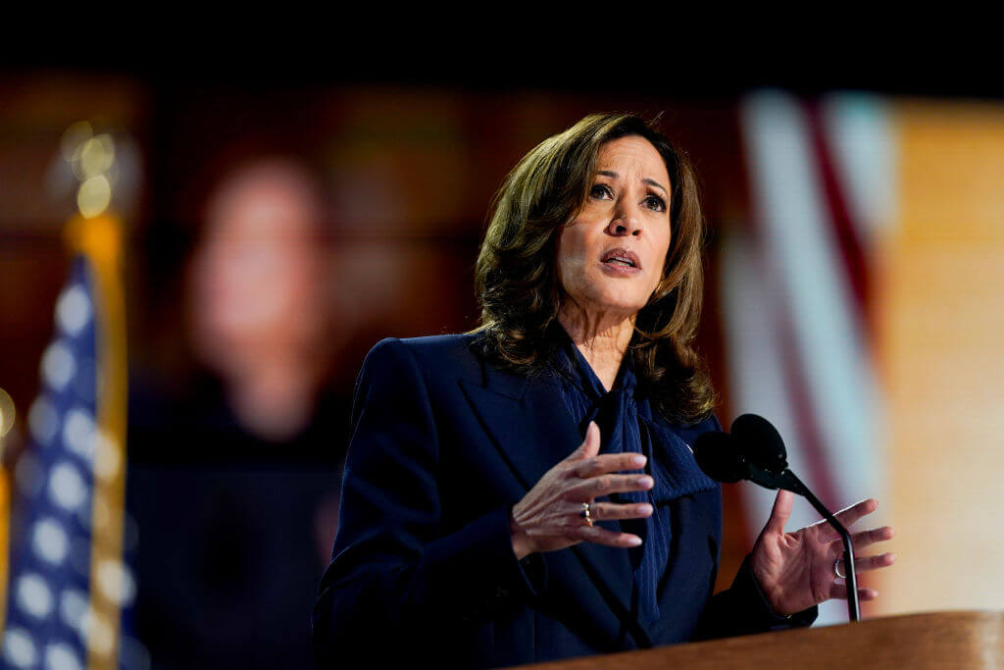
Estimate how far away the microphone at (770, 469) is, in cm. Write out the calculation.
Edges: (695, 442), (860, 611)
Real span across the view ≈ 18.5 cm
Span in pixels = sqrt((860 - 695)^2 + (611 - 442)^2) = 236 px
Focal length ≈ 5550 px
Depth = focal length * real span / span in pixels = 5550 * 18.5 / 236 = 435.1 cm
